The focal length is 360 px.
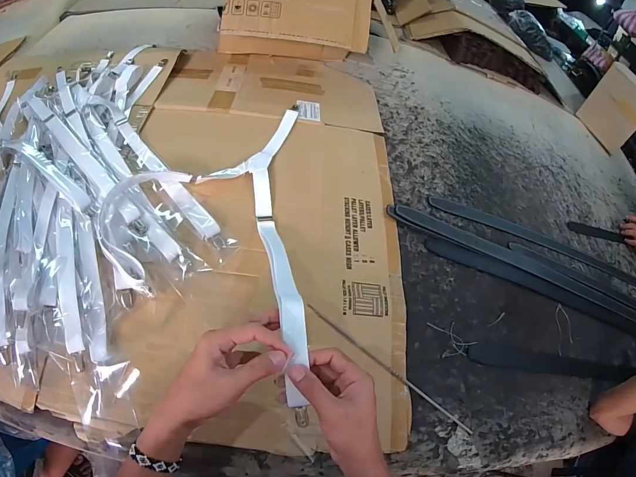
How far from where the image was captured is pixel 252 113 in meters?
0.717

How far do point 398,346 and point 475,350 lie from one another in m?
0.151

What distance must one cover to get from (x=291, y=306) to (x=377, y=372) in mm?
175

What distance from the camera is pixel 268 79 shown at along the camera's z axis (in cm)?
79.9

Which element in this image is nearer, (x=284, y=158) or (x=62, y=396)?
(x=62, y=396)

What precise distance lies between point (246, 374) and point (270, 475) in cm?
19.0

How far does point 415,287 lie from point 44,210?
0.621 m

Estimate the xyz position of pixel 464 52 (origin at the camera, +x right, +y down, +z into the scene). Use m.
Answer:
(0.531, -0.679, 1.107)

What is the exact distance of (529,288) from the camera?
645mm

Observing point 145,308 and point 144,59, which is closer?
point 145,308

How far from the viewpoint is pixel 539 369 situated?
55.3 cm

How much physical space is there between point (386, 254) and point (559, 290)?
0.440 metres

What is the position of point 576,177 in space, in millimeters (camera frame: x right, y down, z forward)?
(865, -224, 974)

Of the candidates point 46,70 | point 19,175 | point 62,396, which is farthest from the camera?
point 46,70

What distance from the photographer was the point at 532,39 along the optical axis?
1.521 meters

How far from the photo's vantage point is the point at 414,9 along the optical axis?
3.963 ft

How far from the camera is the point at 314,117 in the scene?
74.9 centimetres

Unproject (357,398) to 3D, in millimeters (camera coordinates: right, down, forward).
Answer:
(40, 157, 333)

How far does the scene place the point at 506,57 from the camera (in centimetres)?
111.2

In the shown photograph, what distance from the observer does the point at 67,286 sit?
0.407m

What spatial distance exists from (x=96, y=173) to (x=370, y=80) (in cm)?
71.5

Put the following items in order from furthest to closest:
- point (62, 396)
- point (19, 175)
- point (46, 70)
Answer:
point (46, 70) → point (19, 175) → point (62, 396)
